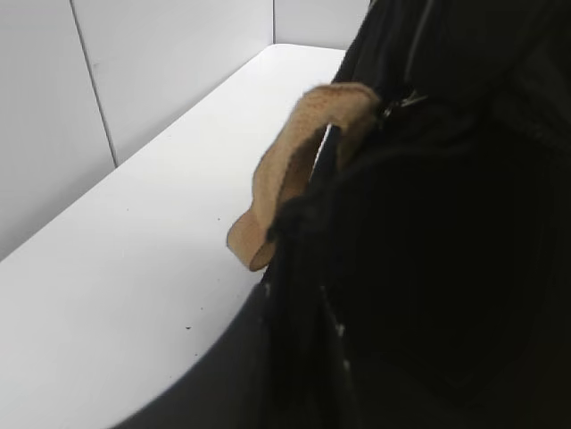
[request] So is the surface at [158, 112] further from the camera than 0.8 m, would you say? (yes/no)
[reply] no
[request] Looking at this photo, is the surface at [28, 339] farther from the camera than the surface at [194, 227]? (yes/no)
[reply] no
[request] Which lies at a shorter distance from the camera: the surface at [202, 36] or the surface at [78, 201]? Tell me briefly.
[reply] The surface at [78, 201], I think.
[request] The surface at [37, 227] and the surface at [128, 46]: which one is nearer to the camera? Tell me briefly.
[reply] The surface at [37, 227] is nearer the lens.
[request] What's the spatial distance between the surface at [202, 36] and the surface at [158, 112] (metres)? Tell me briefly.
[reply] Roughly 0.136 m in a straight line.
